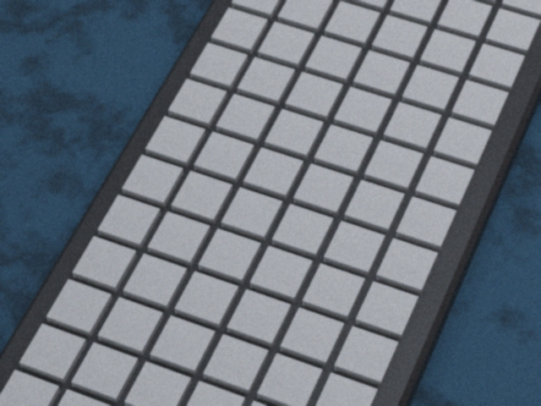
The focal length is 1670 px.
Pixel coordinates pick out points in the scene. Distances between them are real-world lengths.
As the crow flies, pixel x=106, y=203 to pixel x=285, y=195 is 6.2 centimeters.
In this image, the depth of pixel x=381, y=179 is roughly 58.4 centimeters.
Seen from the camera, pixel x=398, y=96 lies at a depth of 60.9 centimeters.
The depth of pixel x=199, y=378 is 54.1 centimeters.
